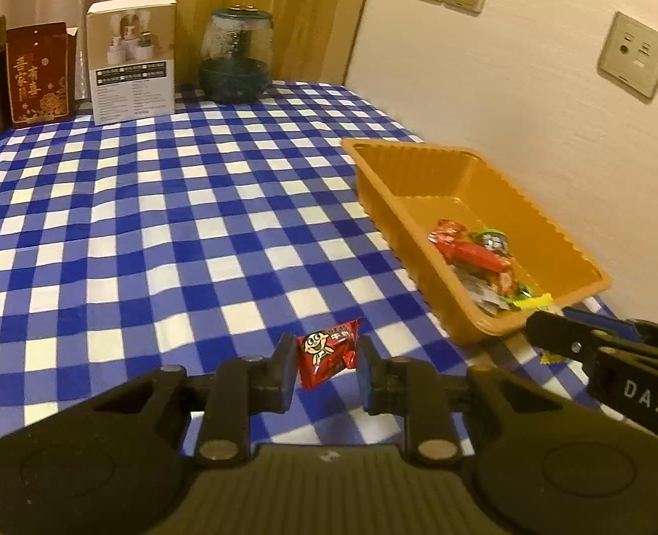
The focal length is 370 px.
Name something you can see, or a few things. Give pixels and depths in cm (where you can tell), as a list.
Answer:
- dark glass jar (237,58)
- red candy packet (329,354): 15.2 cm
- blue-and-white checked tablecloth (138,236): 32.2 cm
- white carton (133,63): 43.1 cm

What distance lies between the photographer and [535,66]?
1.319ft

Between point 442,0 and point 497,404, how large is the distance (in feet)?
2.153

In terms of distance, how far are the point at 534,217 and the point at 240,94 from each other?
492 mm

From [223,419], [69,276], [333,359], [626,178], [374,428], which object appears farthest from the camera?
[626,178]

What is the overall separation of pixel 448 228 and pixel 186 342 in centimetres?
29.1

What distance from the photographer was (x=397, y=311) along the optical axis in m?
0.318

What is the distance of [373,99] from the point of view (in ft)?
2.361

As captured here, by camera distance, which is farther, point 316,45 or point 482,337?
point 316,45

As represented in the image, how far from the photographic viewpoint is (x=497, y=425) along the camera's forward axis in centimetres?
6.8

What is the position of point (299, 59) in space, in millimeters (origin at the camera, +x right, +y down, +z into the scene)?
(-62, -436, 698)

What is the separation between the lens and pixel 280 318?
0.949 feet

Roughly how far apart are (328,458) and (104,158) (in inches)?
19.02

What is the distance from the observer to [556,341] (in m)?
0.157

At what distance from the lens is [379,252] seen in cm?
37.3

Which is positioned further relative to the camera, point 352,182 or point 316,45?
point 316,45

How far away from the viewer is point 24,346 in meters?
0.209

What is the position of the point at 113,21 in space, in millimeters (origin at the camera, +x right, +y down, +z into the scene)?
(-302, -338, 370)
